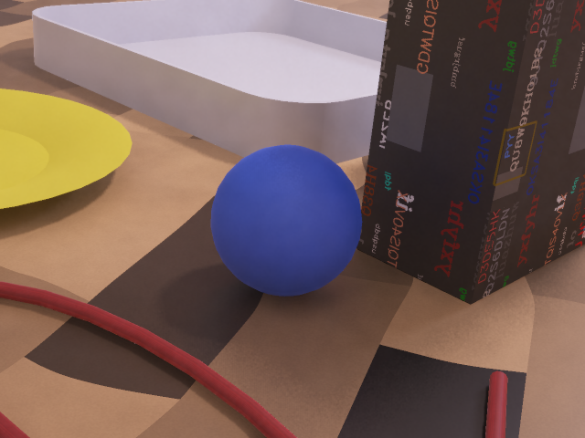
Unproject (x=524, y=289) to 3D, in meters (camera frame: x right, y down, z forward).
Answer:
(0.095, 0.029, 0.334)

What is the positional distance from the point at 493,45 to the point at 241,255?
11.5cm

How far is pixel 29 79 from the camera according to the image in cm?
55.5

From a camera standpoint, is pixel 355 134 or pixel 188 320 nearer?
pixel 188 320

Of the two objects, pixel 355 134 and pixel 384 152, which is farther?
pixel 355 134

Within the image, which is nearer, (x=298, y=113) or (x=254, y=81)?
(x=298, y=113)

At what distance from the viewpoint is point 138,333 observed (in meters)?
0.27

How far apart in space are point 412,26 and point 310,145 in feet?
0.47

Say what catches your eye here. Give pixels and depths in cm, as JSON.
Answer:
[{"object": "tray", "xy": [232, 54], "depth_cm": 66.9}]

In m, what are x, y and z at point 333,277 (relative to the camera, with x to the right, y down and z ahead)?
(0.015, 0.022, 0.298)

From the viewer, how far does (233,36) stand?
734 millimetres

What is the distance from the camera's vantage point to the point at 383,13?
953mm

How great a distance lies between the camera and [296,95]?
22.40 inches

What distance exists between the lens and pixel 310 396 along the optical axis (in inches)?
9.98

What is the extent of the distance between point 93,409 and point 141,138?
250 mm

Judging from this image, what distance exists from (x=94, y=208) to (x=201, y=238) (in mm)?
56

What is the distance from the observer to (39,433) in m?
0.23

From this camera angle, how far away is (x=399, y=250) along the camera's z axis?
33.6 centimetres
